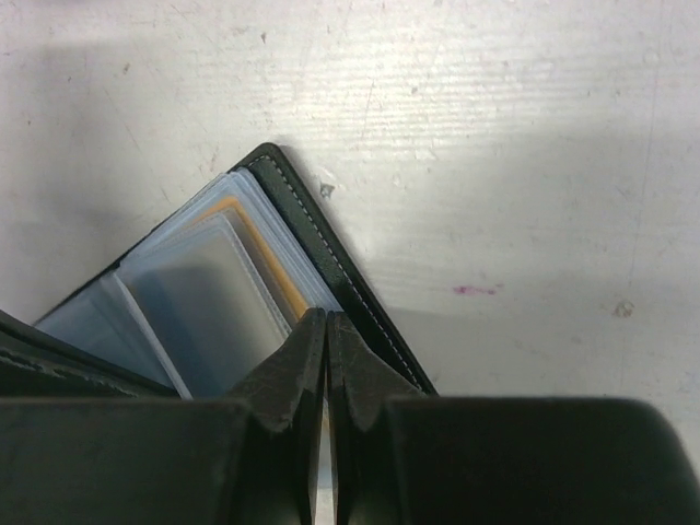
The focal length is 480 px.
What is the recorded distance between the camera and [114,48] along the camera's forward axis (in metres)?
0.165

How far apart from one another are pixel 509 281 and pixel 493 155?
3.7 centimetres

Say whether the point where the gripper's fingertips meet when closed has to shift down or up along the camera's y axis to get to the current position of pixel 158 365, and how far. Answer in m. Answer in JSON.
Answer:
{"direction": "down", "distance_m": 0.021}

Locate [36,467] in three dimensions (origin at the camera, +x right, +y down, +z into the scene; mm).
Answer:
(-20, 13, 30)

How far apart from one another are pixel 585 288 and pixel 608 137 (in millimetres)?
42

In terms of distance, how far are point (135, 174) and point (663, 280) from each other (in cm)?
17.5

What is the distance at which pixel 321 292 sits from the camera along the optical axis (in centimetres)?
15.5

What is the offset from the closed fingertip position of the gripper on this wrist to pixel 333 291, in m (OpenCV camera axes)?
(0.002, -0.009, 0.005)

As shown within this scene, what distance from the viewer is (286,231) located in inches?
6.09

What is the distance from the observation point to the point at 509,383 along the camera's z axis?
5.88 inches

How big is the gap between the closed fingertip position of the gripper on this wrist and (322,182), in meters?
0.044

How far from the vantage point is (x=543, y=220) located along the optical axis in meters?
0.137

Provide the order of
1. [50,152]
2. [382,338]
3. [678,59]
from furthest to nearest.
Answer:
[50,152]
[382,338]
[678,59]

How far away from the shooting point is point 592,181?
131 mm

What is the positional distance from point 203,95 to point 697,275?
0.157 metres

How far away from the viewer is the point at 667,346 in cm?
13.4

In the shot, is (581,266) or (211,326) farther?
(211,326)

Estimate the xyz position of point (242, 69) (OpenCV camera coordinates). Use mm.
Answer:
(-35, -63, 153)

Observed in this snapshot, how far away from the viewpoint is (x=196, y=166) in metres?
0.165

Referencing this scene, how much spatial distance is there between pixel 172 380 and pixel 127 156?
0.278 feet

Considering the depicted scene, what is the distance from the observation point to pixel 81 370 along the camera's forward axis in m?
0.153

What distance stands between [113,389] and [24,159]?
103mm

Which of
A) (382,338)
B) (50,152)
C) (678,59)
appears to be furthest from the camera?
(50,152)

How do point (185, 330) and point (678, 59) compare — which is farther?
point (185, 330)

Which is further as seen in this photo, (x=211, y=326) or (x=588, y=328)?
(x=211, y=326)

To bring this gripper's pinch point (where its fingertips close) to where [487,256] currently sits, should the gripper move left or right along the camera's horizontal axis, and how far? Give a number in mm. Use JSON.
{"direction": "right", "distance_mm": 49}

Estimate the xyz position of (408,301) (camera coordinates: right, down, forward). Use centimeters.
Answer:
(1.9, 1.2, 15.3)
